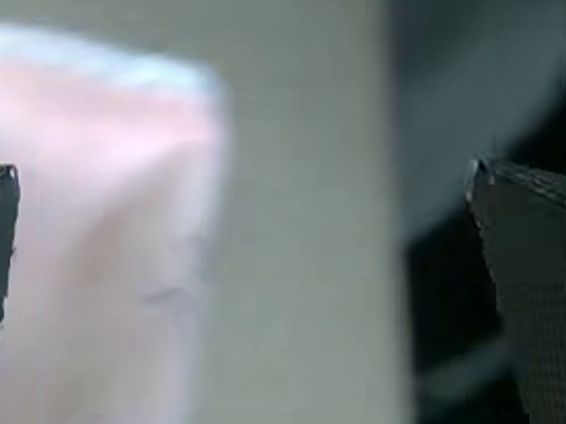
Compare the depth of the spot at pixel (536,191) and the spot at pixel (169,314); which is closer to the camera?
Should be the spot at pixel (536,191).
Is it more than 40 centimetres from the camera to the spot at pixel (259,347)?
No
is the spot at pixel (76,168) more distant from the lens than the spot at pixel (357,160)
No
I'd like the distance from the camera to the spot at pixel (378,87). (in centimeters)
It's 32.3 centimetres away.
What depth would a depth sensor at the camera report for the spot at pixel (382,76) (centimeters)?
It's 32.8 centimetres away.
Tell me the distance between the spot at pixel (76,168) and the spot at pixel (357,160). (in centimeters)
Estimated: 11.2 centimetres.
